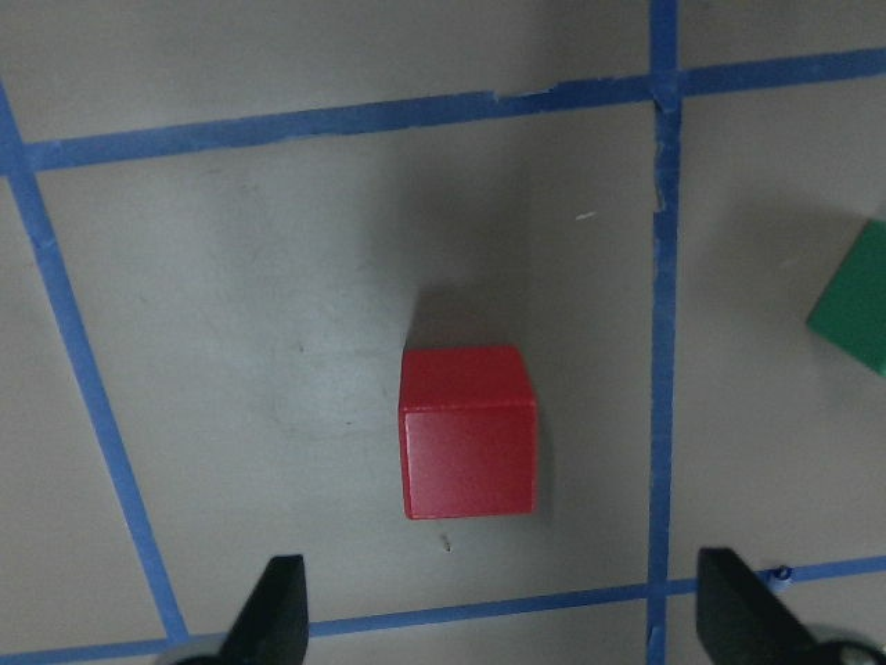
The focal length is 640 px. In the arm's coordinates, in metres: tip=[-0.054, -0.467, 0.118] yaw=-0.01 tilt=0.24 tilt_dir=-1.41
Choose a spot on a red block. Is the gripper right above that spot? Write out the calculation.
Red block: pixel (467, 432)
Spot straight below the gripper: (475, 437)
Offset right in the image: about -0.003 m
Offset up in the image: about 0.002 m
Image right, in the arm's axes = (cos(yaw), sin(yaw)) = (cos(-0.01), sin(-0.01)) = (1.000, -0.010)
Image up, in the arm's axes = (-sin(yaw), cos(yaw)) = (0.010, 1.000)
Move = offset right * image right + offset up * image up = -0.003 * (1.000, -0.010) + 0.002 * (0.010, 1.000) = (-0.003, 0.002) m
Target = tip + move = (-0.054, -0.467) + (-0.003, 0.002) = (-0.057, -0.465) m
Distance to move = sqrt((-0.003)^2 + 0.002^2) = 0.004 m
Lined up (within 0.02 m)? 0.004 < 0.02, so yes
